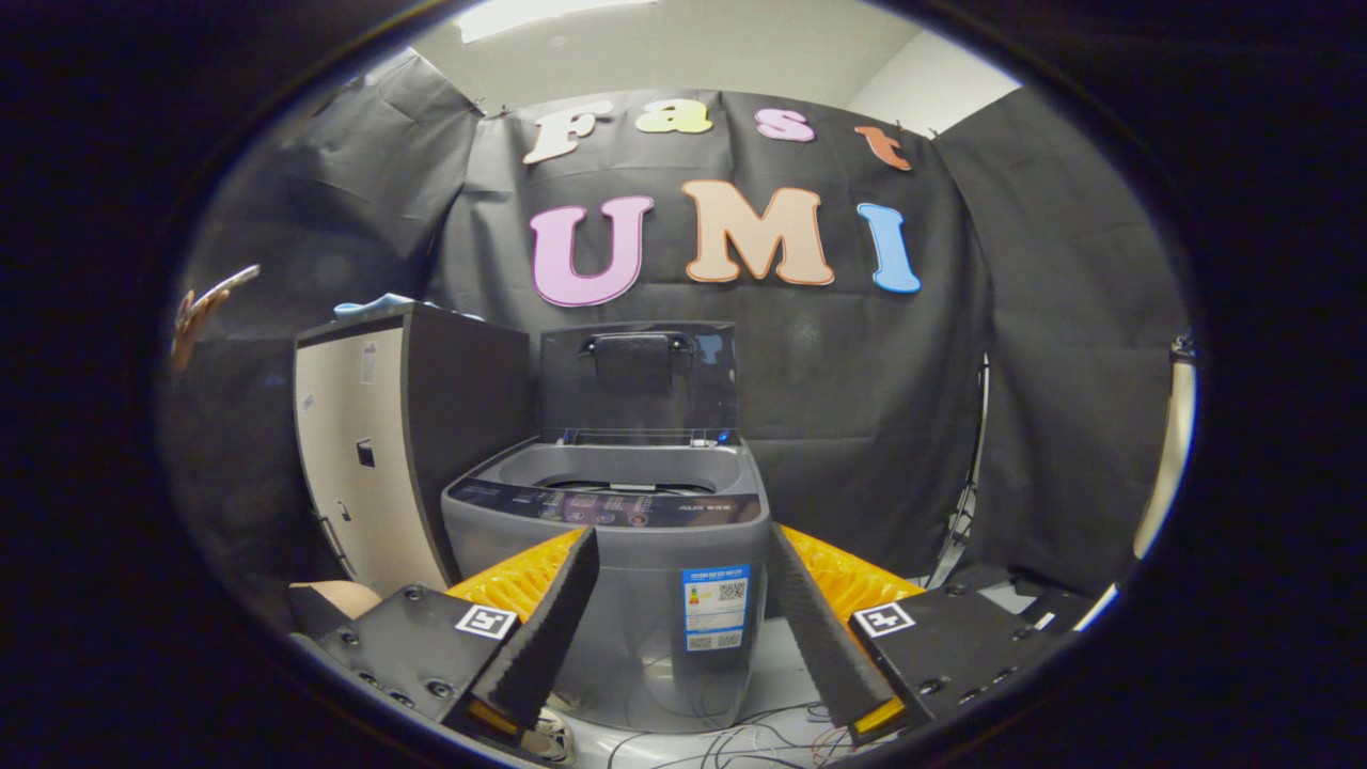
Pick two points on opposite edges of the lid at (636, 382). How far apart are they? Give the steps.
Actual size ≈ 35.4 cm
Edges: (540, 382), (735, 382)
Apparent size = 735 - 540 = 195 px
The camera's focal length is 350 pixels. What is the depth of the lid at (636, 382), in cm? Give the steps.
Depth = focal length * actual size / apparent size = 350 * 35.4 / 195 = 63.5 cm
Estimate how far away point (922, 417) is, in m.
0.77
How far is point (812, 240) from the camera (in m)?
0.70
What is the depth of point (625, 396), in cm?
59.5
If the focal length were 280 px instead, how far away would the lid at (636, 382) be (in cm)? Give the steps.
Depth = focal length * actual size / apparent size = 280 * 35.4 / 195 = 50.8 cm
